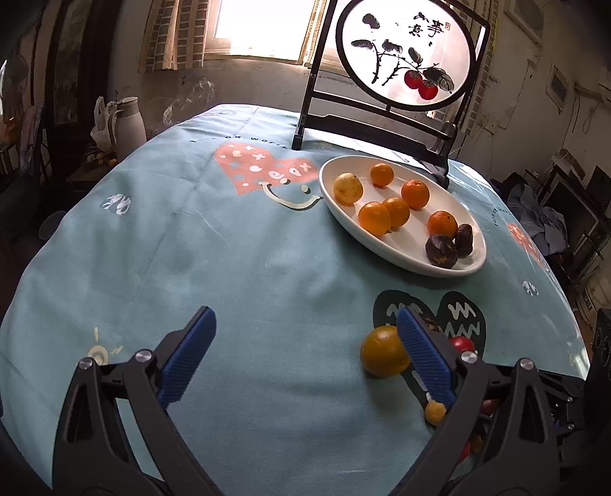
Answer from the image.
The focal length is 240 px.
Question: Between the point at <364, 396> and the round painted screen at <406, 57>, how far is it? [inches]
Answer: 21.6 in

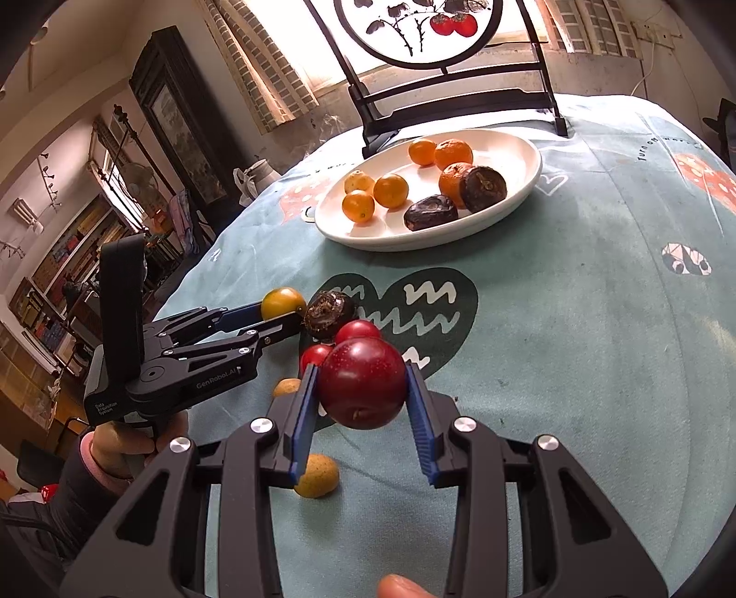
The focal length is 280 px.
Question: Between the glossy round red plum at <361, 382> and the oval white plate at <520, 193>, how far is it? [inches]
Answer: 7.1 in

